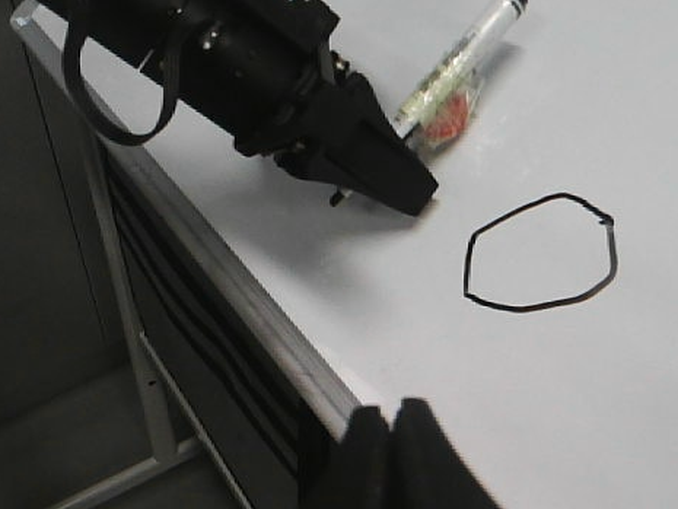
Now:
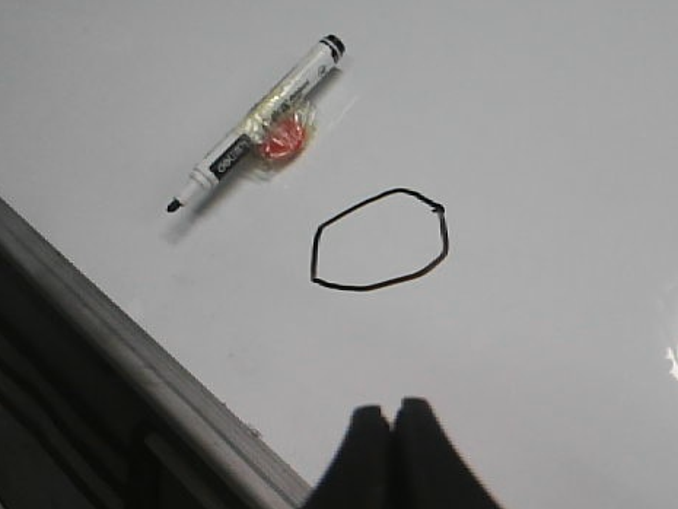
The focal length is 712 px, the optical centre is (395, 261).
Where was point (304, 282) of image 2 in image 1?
[456, 296]
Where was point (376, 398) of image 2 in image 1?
[529, 436]
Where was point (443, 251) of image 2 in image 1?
[610, 273]
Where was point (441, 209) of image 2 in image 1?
[610, 221]
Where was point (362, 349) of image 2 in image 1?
[515, 378]
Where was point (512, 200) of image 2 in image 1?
out of view
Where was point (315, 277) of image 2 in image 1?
[468, 292]
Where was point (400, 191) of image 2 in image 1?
[564, 196]
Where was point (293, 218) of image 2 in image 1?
[447, 222]
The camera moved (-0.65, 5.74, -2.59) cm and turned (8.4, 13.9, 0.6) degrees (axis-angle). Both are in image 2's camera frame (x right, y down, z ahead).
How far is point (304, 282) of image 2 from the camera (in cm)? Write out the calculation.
Same point in image 1: (456, 296)
Lens distortion: small
With the camera's turn undone = (456, 296) rotated by (-8.4, -13.9, -0.6) degrees = (282, 404)
Shift in y = 404 - 282 = 122 px
Pixels from centre = 404 - 261 = 143 px
Depth = (focal length * move down - pixels from centre * move ahead) / shift = (712 * 5.74 - 143 * (-2.59)) / 122 = (4086.88 - (-370.37)) / 122 = 4457.25 / 122 = 36.5 cm
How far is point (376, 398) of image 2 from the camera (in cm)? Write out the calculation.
Same point in image 1: (529, 436)
Lens distortion: small
With the camera's turn undone = (529, 436) rotated by (-8.4, -13.9, -0.6) degrees = (359, 548)
Shift in y = 548 - 398 = 150 px
Pixels from centre = 548 - 261 = 287 px
Depth = (focal length * move down - pixels from centre * move ahead) / shift = (712 * 5.74 - 287 * (-2.59)) / 150 = (4086.88 - (-743.33)) / 150 = 4830.21 / 150 = 32.2 cm
